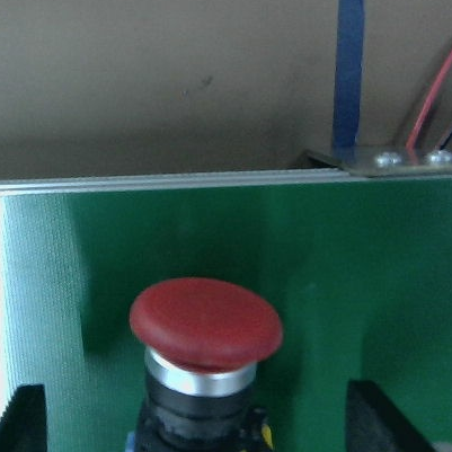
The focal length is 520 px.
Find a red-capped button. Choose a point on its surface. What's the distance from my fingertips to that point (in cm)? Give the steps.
Where the fingertips would meet: at (194, 401), depth ≈ 16.0 cm
Red-capped button: at (211, 326), depth ≈ 13.1 cm
Forward = object depth - fingertip depth = 13.1 - 16.0 = -2.9 cm
Right of the fingertips ≈ 0.2 cm
Down from the fingertips ≈ -3.0 cm
Straight-line distance = sqrt(forward^2 + right^2 + down^2) = sqrt((-2.9)^2 + 0.2^2 + (-3.0)^2) = 4.2 cm
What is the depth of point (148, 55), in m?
0.21
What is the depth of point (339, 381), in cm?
15.7
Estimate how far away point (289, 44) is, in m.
0.20
